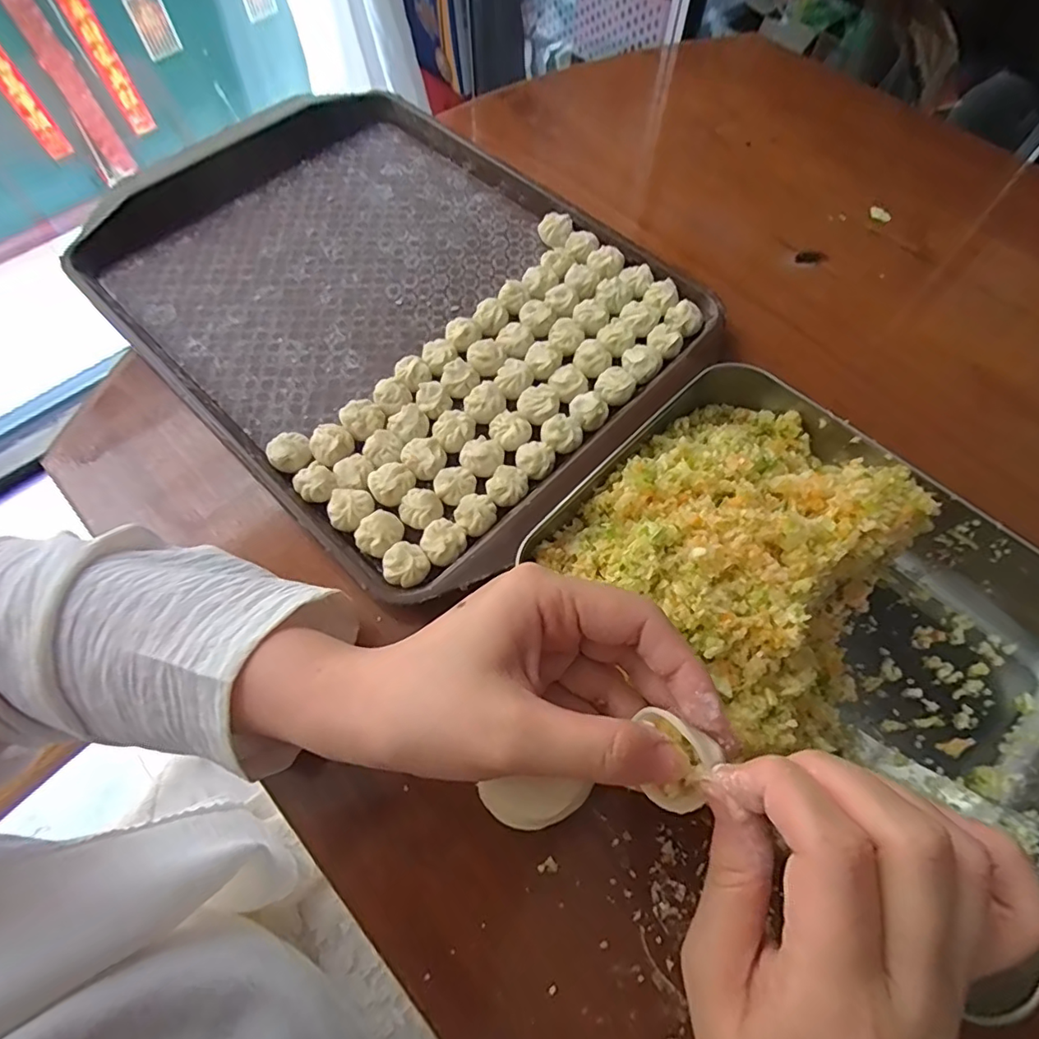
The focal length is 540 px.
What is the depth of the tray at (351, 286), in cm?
37.8
